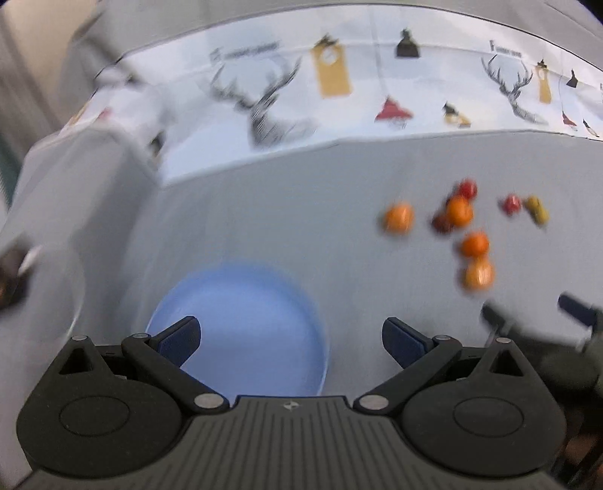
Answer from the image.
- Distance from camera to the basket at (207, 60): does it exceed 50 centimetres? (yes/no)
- I don't see the basket anywhere in the frame.
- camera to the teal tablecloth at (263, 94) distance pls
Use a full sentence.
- I can't answer that: there isn't a teal tablecloth in the photo.
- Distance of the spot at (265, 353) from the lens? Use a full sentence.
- The spot at (265, 353) is at a depth of 28.7 centimetres.
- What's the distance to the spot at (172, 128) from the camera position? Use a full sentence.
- The range from the camera to the spot at (172, 128) is 47.2 centimetres.
